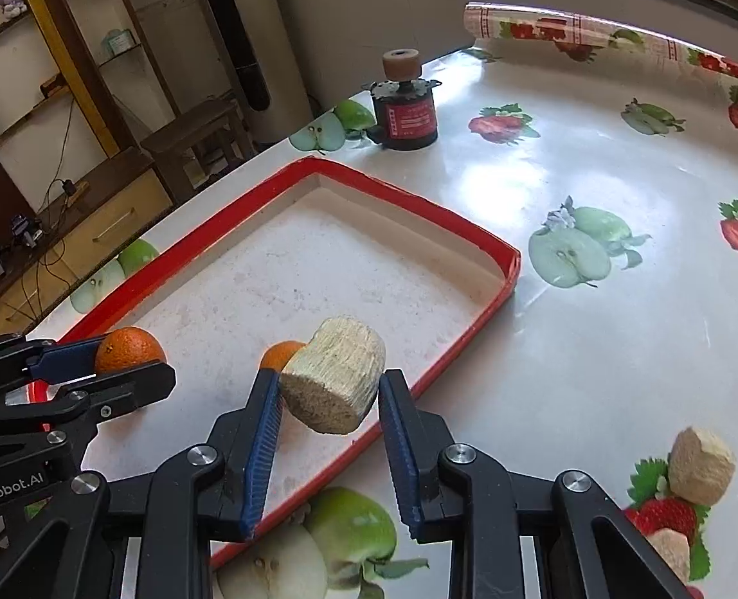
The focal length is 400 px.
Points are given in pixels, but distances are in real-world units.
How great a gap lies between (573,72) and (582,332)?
413 mm

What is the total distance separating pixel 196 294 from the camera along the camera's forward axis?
28.0 centimetres

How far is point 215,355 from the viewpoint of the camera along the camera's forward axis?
0.240 meters

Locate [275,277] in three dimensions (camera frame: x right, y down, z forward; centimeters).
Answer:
(-6.6, -1.5, 27.5)

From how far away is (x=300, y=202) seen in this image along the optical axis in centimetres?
32.7

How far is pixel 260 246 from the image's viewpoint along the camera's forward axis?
0.981ft

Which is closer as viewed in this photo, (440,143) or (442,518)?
(442,518)

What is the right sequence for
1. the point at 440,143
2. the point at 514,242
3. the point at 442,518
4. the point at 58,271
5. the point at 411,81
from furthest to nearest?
the point at 58,271 → the point at 440,143 → the point at 411,81 → the point at 514,242 → the point at 442,518

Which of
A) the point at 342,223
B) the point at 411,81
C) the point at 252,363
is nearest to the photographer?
the point at 252,363

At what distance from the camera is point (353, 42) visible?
1.580m

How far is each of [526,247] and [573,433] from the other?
5.14 inches

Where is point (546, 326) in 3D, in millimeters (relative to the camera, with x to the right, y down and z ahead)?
(105, 17, 216)

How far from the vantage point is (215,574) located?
0.154 metres

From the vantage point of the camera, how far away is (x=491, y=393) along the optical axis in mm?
198

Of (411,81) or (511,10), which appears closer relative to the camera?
(411,81)

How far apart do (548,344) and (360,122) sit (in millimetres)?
295

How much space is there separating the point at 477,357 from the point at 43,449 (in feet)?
0.670

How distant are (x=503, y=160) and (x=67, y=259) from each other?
5.688 feet

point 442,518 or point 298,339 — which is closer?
point 442,518

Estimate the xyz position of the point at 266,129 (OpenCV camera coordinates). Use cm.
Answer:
(-52.5, -89.1, 188.9)

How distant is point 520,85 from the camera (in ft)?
1.357

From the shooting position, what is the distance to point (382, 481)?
179 mm

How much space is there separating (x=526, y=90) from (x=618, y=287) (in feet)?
1.002
